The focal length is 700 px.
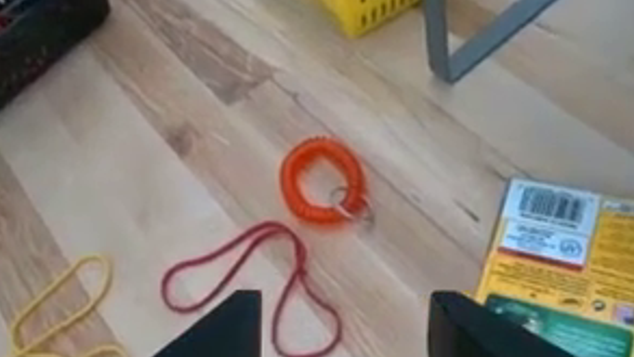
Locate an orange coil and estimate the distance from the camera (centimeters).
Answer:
(323, 180), 39.3 centimeters

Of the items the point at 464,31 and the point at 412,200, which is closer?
the point at 412,200

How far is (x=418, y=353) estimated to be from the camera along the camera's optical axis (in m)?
0.33

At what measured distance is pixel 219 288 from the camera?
0.37 m

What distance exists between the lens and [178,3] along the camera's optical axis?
19.80 inches

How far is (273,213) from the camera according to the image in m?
0.39

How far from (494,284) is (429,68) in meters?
0.14

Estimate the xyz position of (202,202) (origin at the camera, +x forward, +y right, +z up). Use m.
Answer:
(0.400, -0.066, -0.014)

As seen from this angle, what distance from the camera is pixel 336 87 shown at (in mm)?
430

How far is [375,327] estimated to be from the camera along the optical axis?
339mm

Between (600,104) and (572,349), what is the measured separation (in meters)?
0.15

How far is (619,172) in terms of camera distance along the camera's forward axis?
0.36 m

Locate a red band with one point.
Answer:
(295,262)

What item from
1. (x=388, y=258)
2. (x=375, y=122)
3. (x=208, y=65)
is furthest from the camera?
(x=208, y=65)

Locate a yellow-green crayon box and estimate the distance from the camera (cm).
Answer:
(572, 269), 32.4 cm

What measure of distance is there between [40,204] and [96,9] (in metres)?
0.15

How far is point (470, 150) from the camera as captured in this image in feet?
1.27

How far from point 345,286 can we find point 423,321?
42mm

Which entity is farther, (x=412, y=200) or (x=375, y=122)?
(x=375, y=122)

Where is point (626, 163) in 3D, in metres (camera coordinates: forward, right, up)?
(0.364, 0.156, 0.007)
